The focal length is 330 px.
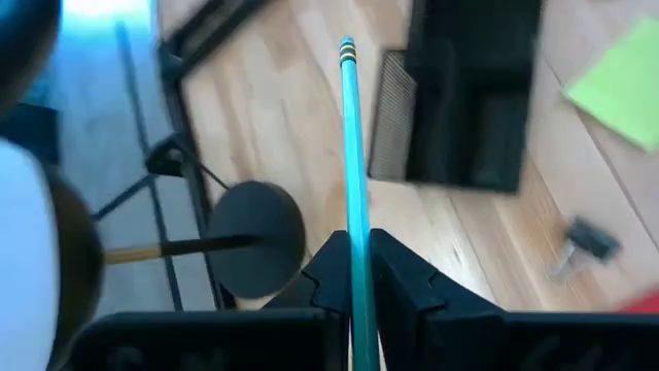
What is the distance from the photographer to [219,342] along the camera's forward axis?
3.5 cm

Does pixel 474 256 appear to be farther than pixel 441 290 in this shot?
Yes

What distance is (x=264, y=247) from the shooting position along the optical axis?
408 mm

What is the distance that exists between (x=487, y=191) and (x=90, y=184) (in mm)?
2783

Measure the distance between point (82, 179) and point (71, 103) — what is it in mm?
633

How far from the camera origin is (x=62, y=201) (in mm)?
218

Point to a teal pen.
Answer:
[351, 155]

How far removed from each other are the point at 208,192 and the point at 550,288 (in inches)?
17.12

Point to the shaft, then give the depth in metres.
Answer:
(359, 242), 0.096 metres

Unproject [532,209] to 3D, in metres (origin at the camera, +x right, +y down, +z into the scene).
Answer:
(0.174, 0.018, 0.287)

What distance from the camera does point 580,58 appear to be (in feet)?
0.899

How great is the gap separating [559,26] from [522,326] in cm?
34.2

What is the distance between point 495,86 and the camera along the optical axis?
0.305m

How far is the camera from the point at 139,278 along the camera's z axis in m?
2.184

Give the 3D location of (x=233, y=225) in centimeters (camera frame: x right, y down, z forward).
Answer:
(-12.9, 4.8, 43.7)

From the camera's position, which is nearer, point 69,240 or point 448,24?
point 69,240

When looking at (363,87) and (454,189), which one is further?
(363,87)

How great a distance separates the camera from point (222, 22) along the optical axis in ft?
1.593

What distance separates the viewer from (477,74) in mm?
308
